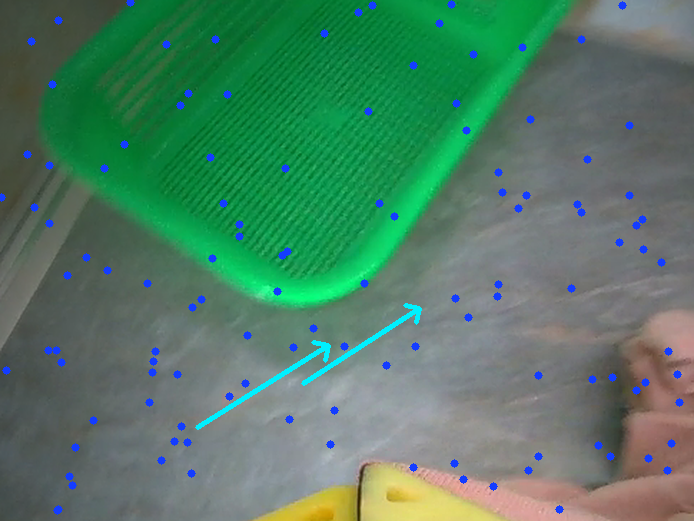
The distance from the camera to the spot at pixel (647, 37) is fifty-four centimetres.
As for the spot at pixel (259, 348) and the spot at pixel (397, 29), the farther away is the spot at pixel (397, 29).
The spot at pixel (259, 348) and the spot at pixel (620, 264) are twenty-nine centimetres apart.
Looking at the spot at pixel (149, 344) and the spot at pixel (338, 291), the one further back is the spot at pixel (149, 344).
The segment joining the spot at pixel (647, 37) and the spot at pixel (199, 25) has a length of forty-two centimetres.
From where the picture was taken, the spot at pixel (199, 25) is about forty-five centimetres away.
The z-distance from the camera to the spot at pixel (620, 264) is forty-four centimetres.
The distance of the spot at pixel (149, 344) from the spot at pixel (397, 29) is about thirty-six centimetres.
